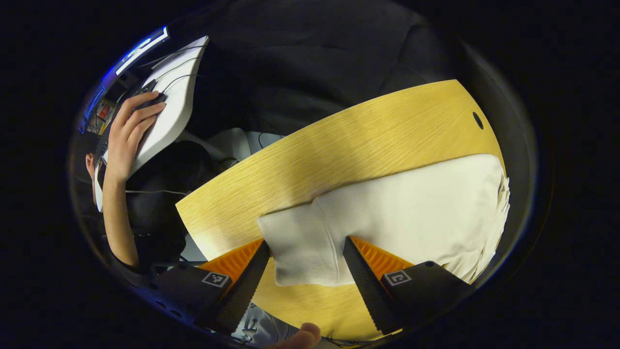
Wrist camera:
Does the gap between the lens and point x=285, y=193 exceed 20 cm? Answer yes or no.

No.

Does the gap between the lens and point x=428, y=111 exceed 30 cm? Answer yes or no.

No.

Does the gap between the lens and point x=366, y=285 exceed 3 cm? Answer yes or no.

Yes.

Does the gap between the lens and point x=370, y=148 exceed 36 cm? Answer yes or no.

No.

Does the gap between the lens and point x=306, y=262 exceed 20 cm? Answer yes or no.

No.

